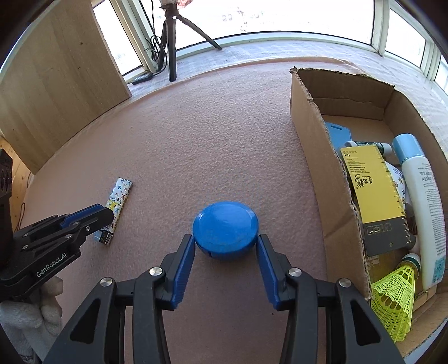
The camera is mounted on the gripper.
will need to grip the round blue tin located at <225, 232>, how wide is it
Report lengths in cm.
4.7 centimetres

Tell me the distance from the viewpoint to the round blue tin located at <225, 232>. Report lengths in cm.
11.5 centimetres

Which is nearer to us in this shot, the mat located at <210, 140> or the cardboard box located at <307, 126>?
the cardboard box

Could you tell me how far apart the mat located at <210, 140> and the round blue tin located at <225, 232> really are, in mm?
119 millimetres

